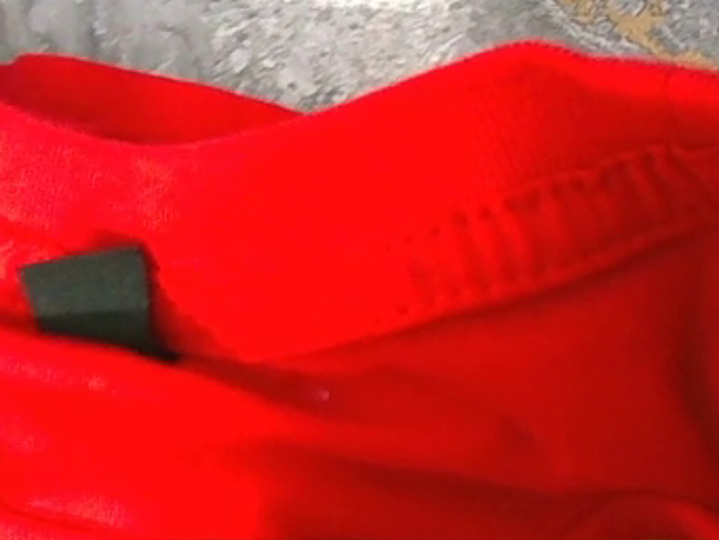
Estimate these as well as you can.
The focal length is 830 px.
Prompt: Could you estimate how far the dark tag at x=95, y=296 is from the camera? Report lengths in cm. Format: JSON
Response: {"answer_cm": 11.2}

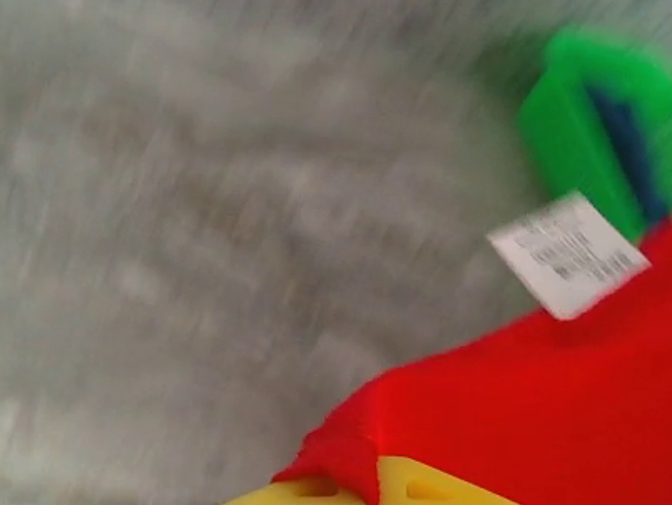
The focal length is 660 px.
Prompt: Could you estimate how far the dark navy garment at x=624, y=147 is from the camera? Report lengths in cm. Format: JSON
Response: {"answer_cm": 69.7}

